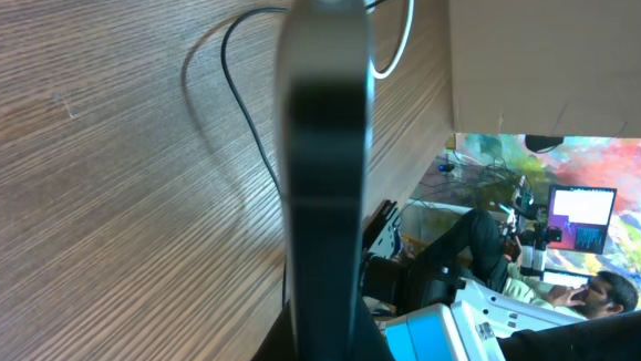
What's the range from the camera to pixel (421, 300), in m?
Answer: 0.459 metres
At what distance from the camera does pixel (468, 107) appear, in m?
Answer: 0.869 metres
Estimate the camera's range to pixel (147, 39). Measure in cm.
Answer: 26.5 centimetres
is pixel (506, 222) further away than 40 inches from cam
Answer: Yes
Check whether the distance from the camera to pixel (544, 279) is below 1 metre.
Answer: No
